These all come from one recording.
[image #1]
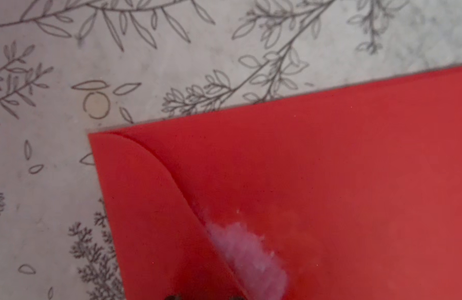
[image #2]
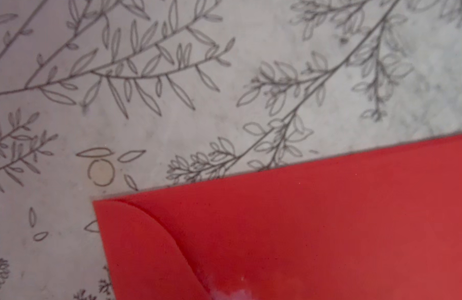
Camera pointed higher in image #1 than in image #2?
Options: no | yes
no
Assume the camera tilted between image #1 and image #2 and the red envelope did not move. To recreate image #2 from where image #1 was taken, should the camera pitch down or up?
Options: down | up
up
